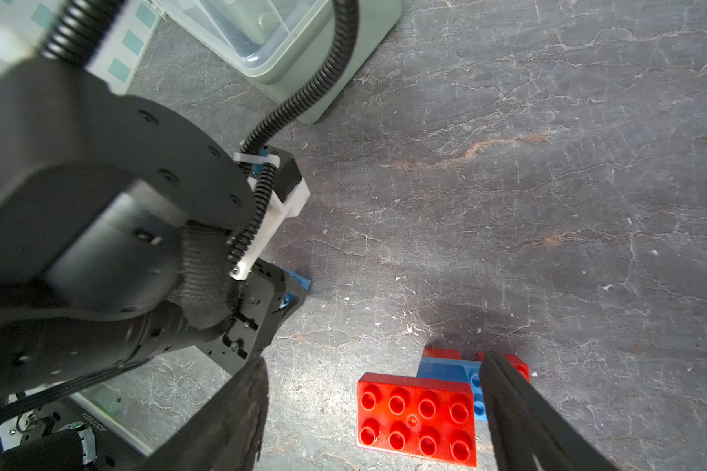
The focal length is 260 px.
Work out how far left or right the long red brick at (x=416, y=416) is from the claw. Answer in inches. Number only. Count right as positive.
+0.9

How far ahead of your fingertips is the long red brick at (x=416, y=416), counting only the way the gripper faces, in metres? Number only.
0.024

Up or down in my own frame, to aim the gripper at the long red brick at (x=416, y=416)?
down

